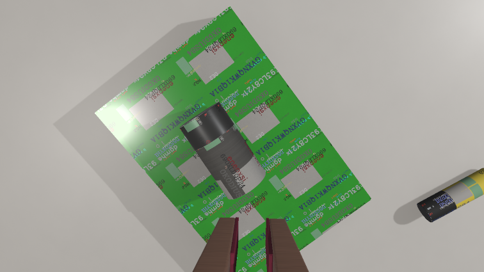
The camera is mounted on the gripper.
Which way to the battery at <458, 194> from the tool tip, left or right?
right
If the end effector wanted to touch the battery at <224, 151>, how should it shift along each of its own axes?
1.9cm left, 1.8cm up and 7.0cm forward in the gripper frame.
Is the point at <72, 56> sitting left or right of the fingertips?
That's left.
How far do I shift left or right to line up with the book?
Should be 0.8cm right.
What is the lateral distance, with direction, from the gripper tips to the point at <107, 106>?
Around 10.7cm left.
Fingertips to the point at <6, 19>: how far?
Estimated at 25.4cm.
